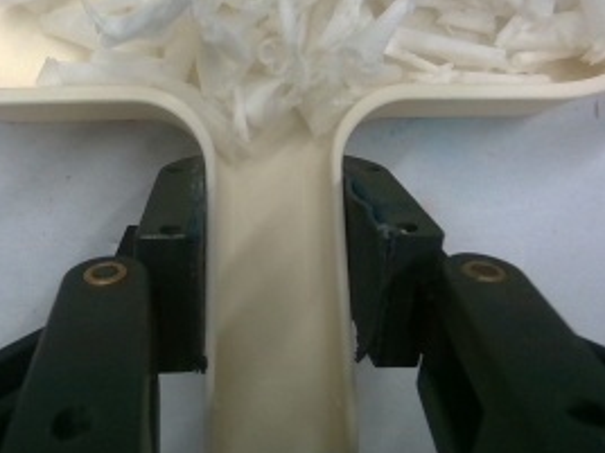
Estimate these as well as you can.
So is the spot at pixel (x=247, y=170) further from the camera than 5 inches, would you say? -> no
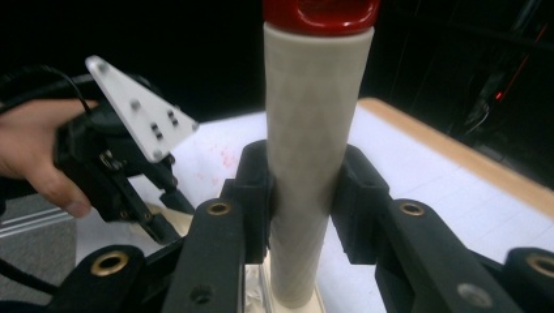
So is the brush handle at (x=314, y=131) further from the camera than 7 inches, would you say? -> no
